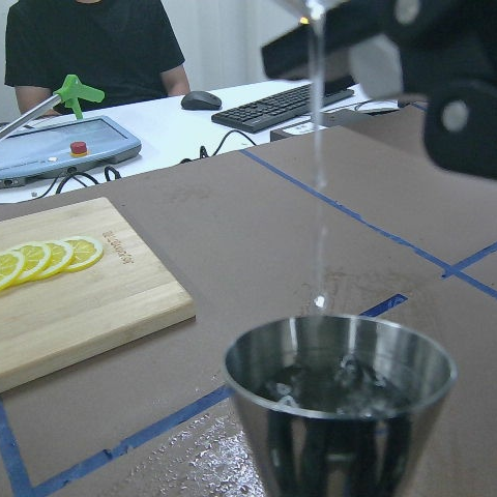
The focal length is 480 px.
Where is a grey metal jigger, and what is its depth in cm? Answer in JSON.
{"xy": [339, 396], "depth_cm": 12.4}
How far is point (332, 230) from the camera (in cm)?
54.1
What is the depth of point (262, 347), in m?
0.121
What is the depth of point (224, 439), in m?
0.310
